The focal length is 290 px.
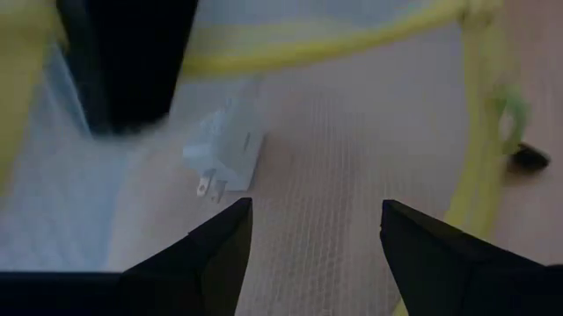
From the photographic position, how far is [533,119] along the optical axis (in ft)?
0.441

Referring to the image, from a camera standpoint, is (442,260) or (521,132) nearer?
(442,260)

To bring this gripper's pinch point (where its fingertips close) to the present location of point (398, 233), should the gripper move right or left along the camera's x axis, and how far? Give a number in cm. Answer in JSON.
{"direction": "right", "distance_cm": 2.4}

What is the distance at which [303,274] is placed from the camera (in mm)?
135

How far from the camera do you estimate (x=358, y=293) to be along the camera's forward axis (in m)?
0.123

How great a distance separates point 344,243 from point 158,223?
0.397 feet

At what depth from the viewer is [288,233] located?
0.148 meters

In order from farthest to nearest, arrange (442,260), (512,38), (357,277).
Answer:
(512,38) > (357,277) > (442,260)

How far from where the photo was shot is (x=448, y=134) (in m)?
0.147

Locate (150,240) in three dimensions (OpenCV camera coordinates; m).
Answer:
(-0.085, 0.052, 0.182)

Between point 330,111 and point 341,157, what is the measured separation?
0.036 meters

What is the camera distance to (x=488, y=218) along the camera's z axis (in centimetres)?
11.8

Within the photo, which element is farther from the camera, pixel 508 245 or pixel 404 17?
pixel 404 17

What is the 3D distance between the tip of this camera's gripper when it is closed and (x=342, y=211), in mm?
41

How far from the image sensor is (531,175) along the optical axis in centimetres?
12.1

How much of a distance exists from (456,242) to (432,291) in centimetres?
1.4

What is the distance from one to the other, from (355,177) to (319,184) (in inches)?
0.78

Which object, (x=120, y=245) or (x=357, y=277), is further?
(x=120, y=245)

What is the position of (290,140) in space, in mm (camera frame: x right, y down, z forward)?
(4, -13, 182)

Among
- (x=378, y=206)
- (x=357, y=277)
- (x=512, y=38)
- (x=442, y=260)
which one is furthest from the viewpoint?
(x=512, y=38)

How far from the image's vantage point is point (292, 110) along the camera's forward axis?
0.639ft

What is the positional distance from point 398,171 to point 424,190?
0.016 metres

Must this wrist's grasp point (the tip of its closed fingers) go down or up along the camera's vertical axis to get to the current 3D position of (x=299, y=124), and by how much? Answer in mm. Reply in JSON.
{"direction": "up", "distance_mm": 43}

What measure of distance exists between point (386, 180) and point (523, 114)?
72 mm

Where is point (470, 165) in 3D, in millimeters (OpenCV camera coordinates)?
(88, 2, 134)

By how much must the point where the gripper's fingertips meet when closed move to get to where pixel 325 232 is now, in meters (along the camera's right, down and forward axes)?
(0.011, 0.017, 0.033)

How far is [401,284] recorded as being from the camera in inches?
3.36
